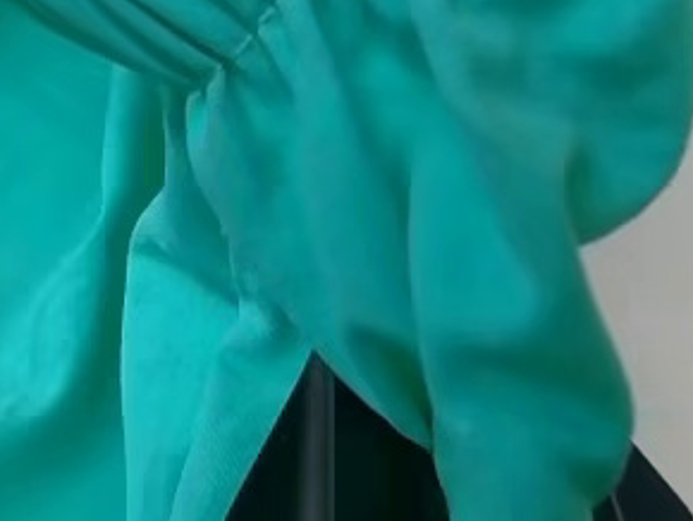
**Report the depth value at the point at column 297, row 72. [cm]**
7.0 cm

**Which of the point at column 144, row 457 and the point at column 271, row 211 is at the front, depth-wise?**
The point at column 271, row 211

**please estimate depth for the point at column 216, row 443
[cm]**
8.8 cm

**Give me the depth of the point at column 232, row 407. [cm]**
8.6 cm

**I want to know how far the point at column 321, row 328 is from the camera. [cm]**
7.0 cm

